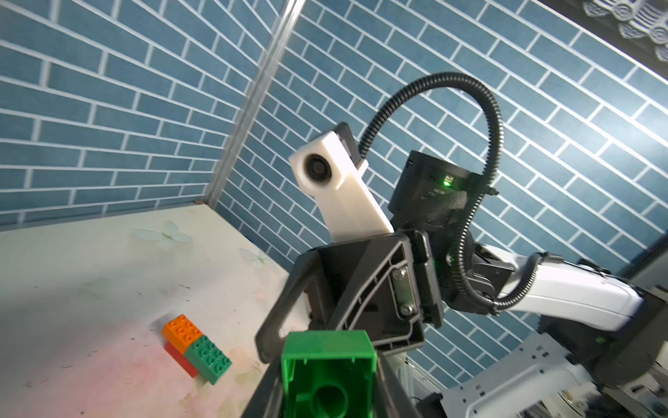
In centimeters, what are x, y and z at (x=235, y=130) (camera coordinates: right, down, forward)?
(-27.8, -26.5, 71.0)

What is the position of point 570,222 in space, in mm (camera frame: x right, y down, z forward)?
(558, -3, 534)

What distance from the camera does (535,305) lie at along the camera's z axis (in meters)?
0.266

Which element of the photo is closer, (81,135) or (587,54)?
(81,135)

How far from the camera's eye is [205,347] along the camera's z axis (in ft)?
1.168

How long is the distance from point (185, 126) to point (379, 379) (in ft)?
2.140

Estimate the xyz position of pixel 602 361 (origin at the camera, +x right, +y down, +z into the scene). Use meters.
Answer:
(0.355, 0.165, 0.300)

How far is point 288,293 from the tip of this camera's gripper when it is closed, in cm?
6.8

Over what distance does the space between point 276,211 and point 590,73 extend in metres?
0.785

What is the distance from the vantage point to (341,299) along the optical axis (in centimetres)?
13.6

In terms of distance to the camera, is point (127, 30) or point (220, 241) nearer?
point (127, 30)

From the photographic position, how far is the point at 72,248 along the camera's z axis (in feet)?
1.299

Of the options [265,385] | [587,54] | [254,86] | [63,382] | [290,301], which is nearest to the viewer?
[265,385]

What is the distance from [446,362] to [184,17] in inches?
37.91

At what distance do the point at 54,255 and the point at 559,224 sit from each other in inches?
38.84

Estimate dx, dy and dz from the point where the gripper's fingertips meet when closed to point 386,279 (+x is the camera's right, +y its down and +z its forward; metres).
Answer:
(0.038, -0.018, 0.052)

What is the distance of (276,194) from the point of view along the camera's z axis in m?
0.731

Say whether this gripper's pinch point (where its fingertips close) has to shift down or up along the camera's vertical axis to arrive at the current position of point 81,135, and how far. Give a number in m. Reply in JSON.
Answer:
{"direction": "up", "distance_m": 0.190}

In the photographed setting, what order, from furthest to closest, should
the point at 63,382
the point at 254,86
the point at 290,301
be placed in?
the point at 254,86 > the point at 63,382 > the point at 290,301

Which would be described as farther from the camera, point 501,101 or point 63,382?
point 501,101

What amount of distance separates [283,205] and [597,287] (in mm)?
655

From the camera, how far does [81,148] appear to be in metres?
0.405

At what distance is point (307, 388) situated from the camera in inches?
2.93

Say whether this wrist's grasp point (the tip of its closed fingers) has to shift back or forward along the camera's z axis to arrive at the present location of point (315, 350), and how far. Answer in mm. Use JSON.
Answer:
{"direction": "back", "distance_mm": 22}

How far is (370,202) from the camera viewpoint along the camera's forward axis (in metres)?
0.155

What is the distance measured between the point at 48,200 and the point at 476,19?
2.958 feet

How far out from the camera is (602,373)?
0.298 m
